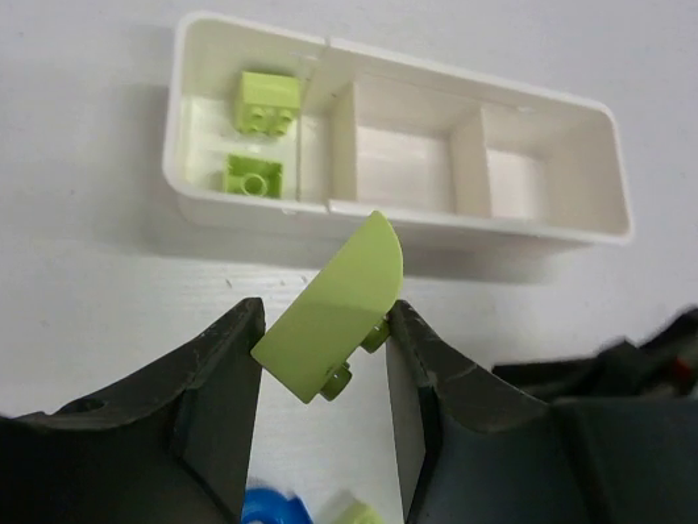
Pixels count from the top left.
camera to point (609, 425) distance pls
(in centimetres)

3.3 centimetres, roughly.

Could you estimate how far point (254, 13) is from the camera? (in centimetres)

It's about 32.9 centimetres away.

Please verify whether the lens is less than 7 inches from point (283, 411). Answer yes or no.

No.

